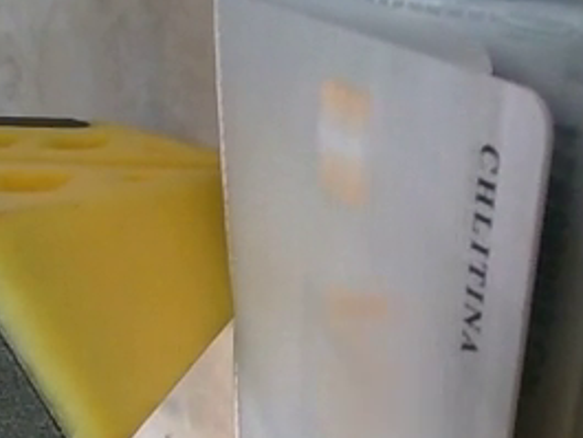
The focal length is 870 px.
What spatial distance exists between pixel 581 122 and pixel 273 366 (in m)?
0.057

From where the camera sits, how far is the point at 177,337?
0.115 metres

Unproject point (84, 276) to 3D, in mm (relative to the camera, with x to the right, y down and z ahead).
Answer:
(-24, 7, 107)

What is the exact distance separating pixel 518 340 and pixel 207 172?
0.201 ft

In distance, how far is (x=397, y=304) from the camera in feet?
0.271

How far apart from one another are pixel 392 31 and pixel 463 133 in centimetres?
1.6

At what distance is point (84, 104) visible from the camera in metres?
0.203

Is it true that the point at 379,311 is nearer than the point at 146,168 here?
Yes

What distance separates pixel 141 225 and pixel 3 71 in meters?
0.165

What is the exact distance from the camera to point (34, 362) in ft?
0.342

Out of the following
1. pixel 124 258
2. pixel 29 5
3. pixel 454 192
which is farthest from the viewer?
pixel 29 5

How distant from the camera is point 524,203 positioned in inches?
2.54

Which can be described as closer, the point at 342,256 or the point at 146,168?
the point at 342,256

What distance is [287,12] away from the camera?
94mm

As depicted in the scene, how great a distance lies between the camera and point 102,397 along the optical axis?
0.355 ft

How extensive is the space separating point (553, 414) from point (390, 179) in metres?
0.027

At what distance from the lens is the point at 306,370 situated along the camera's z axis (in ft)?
0.338

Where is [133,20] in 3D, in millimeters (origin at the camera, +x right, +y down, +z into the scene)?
(-28, -35, 170)

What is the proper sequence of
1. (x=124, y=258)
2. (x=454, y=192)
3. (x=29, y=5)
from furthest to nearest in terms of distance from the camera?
(x=29, y=5) → (x=124, y=258) → (x=454, y=192)

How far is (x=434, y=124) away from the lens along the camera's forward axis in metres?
0.074

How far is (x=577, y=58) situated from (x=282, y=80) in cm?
3.7

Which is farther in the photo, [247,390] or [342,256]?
[247,390]

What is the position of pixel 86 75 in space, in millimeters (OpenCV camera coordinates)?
(-42, -29, 198)
